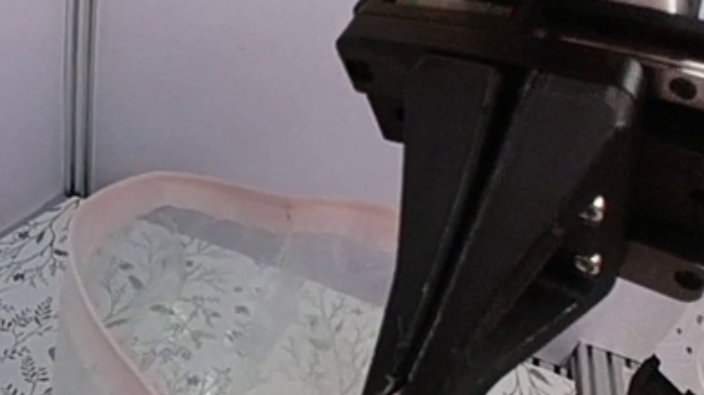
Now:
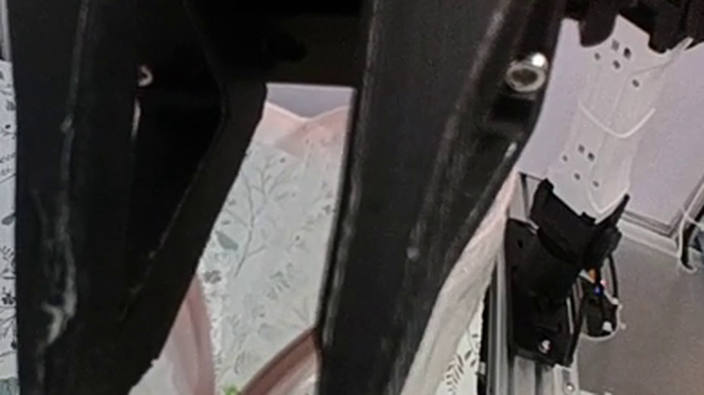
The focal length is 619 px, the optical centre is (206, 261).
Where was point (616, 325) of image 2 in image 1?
out of view
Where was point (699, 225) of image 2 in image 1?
out of view
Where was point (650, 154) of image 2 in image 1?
out of view
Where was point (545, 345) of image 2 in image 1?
out of view
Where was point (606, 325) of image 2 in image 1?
out of view
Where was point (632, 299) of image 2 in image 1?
out of view
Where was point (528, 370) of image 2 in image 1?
out of view
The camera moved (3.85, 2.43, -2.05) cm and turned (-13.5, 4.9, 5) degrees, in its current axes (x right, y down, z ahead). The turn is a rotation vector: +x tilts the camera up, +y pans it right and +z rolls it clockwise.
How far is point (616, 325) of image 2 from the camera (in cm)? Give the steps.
Same point in image 1: out of view, so can't triangulate
Depth ≈ 55.6 cm
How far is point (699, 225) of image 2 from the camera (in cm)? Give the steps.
Same point in image 1: out of view, so can't triangulate
Depth ≈ 64.3 cm
